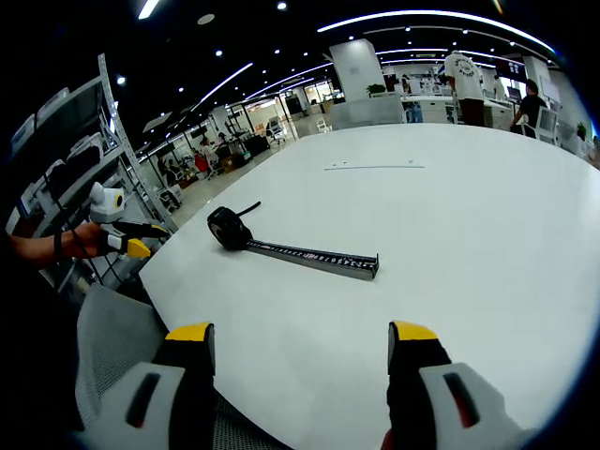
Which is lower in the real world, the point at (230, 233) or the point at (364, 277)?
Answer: point at (364, 277)
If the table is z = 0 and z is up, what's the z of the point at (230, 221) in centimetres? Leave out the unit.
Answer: 5.9
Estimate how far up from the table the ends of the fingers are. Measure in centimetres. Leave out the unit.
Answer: 9.3
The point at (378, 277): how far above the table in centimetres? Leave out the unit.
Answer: 0.0
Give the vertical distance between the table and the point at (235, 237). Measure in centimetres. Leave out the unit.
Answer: 2.8
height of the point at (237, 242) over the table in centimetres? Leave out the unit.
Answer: 1.7
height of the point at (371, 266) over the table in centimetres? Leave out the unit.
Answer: 1.6
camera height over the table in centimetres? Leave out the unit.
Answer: 21.3
